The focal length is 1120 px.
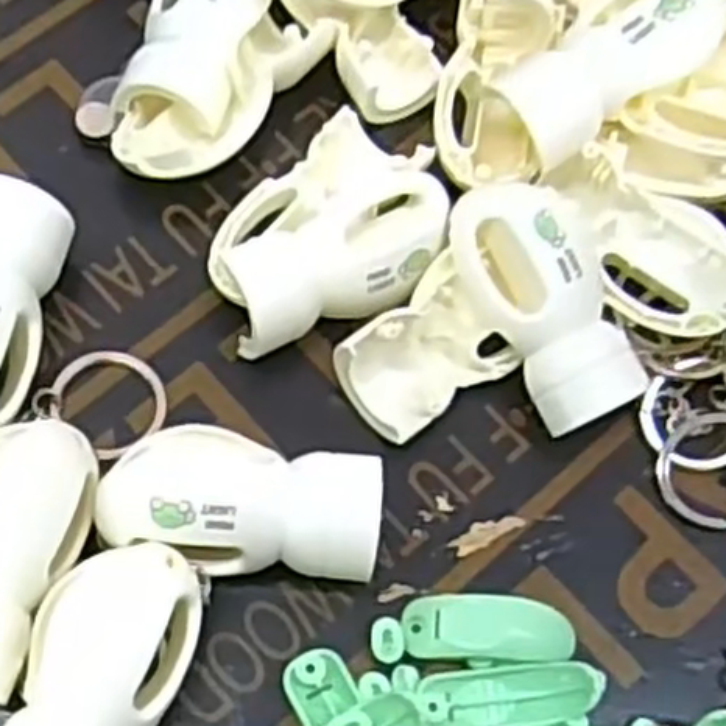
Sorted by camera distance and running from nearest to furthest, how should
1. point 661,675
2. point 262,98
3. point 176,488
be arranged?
point 176,488 → point 661,675 → point 262,98

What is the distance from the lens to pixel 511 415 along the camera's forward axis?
30.1cm

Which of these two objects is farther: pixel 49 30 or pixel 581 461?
pixel 49 30

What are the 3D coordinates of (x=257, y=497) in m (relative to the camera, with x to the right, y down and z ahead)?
(-0.024, 0.031, 0.252)

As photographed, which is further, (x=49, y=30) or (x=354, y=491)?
(x=49, y=30)

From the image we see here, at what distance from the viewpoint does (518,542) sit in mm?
287

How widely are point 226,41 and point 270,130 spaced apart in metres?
0.026

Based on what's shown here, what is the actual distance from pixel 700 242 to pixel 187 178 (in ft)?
0.444

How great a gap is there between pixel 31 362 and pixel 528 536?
0.133 metres

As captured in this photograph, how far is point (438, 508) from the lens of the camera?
28.8 cm

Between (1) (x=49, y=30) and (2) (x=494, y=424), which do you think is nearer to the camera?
(2) (x=494, y=424)

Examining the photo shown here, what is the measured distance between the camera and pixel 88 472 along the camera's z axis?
257 millimetres

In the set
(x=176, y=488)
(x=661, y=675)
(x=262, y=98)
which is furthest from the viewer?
(x=262, y=98)

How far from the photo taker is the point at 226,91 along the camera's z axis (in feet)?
1.038

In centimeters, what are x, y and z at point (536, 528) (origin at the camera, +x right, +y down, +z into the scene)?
(4.4, 4.3, 28.9)

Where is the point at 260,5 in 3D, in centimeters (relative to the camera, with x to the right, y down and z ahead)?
(-2.9, -9.8, 32.5)

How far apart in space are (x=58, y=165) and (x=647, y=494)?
18.2cm

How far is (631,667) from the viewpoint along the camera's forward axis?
0.279m

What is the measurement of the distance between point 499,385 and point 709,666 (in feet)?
0.288

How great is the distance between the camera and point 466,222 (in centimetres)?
29.7

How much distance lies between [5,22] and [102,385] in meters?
0.118

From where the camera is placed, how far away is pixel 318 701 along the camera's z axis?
10.17 inches

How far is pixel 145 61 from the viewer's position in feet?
1.015
